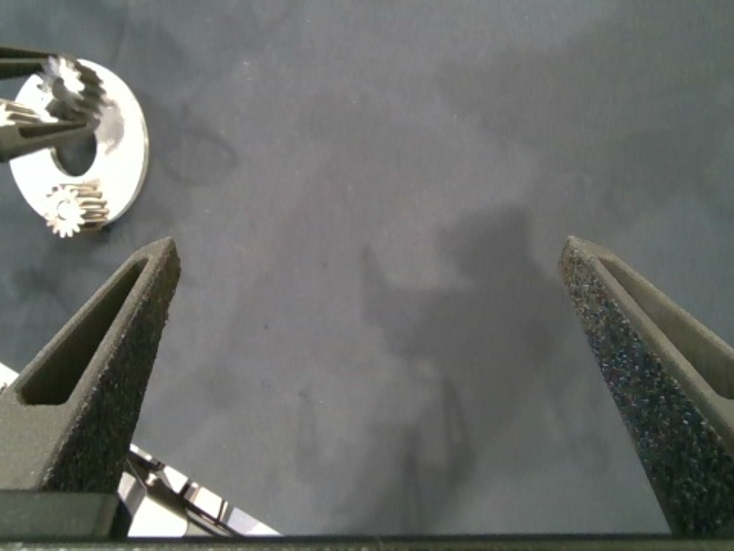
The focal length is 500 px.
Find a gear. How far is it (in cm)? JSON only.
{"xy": [77, 204], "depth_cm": 38.7}
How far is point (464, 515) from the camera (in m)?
0.361
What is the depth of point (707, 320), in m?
0.301
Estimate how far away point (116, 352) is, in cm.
8.9
